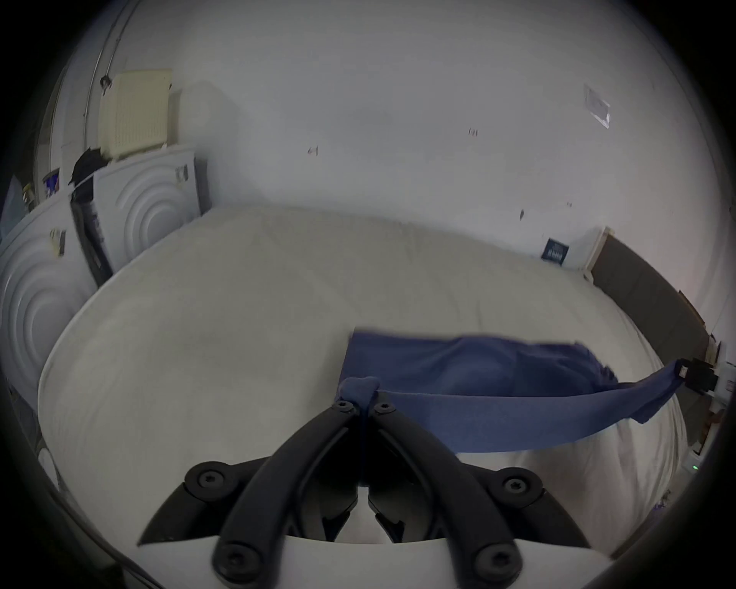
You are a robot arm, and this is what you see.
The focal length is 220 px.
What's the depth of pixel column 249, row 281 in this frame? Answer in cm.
~41cm.
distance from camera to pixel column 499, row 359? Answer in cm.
~32cm.
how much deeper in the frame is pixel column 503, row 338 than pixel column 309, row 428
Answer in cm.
~30cm.
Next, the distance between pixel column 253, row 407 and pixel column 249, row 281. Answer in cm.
~27cm.
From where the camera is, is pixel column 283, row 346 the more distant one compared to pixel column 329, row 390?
Yes.
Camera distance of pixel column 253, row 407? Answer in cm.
~22cm.
